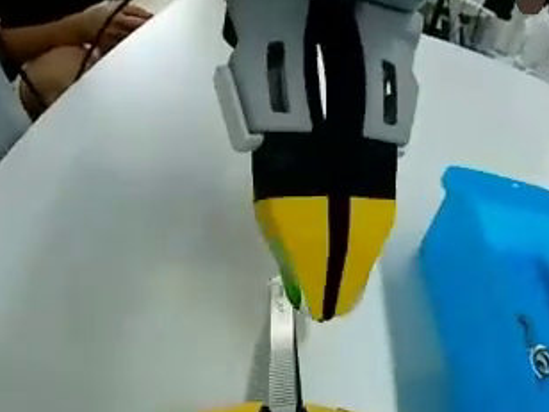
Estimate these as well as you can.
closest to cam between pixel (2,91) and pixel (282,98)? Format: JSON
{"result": "pixel (282,98)"}
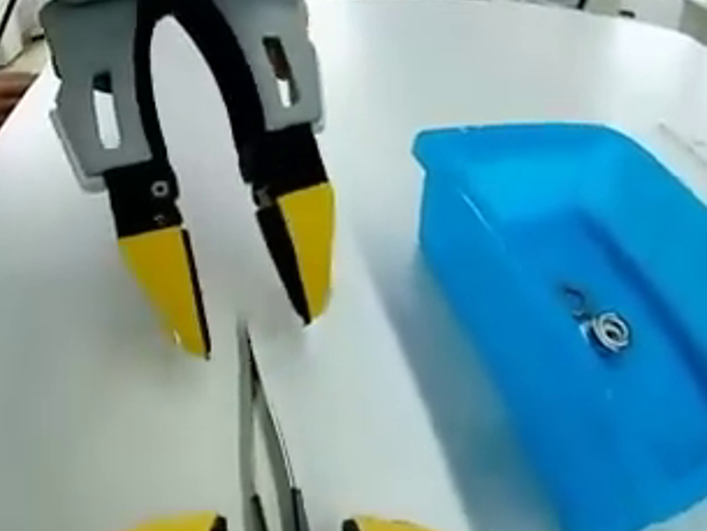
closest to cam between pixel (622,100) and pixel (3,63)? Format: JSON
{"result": "pixel (622,100)"}
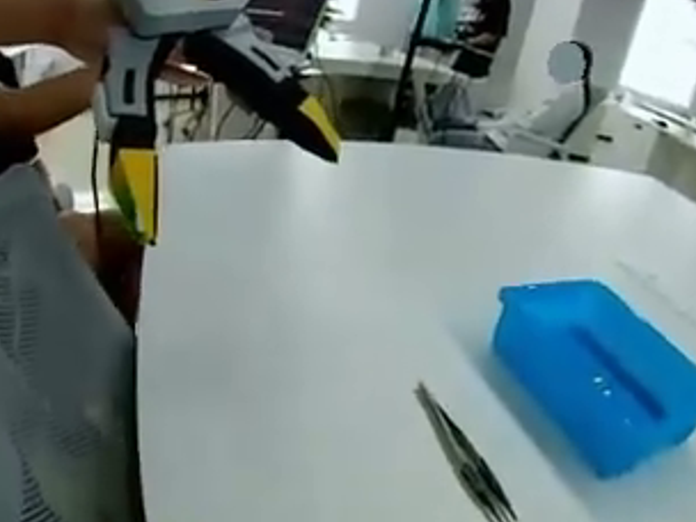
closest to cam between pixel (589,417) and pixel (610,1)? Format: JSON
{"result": "pixel (589,417)"}
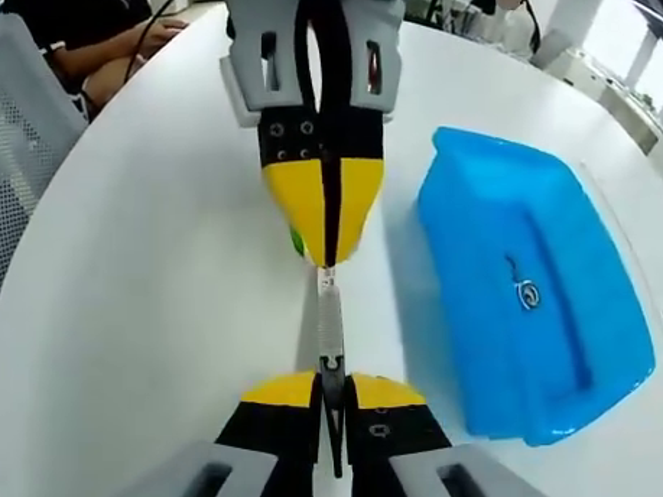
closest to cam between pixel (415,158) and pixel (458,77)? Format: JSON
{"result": "pixel (415,158)"}
